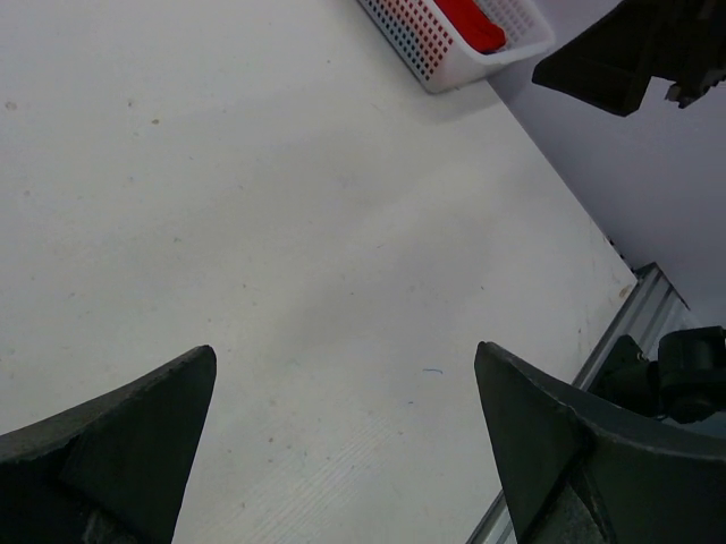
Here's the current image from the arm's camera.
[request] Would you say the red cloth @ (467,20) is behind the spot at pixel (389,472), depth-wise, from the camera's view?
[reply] yes
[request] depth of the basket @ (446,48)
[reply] 0.560 m
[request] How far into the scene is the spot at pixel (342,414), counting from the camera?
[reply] 0.390 m
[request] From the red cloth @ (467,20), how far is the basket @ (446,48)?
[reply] 0.176 m
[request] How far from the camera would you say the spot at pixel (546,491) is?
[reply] 0.094 m
